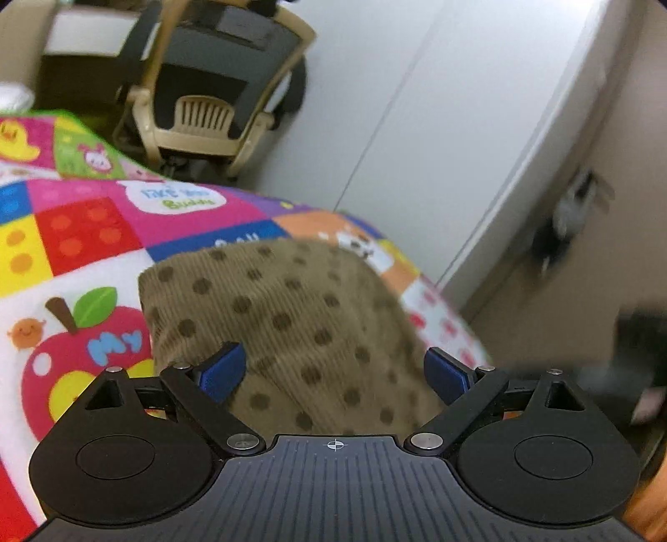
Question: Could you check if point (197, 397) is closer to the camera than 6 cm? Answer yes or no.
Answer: No

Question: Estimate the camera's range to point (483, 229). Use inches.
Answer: Roughly 24.5 in

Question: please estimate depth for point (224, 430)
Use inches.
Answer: Roughly 2.5 in

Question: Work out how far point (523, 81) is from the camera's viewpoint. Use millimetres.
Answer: Roughly 490 mm

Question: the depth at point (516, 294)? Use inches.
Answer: Roughly 40.2 in

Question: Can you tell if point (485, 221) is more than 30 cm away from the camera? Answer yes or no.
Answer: Yes

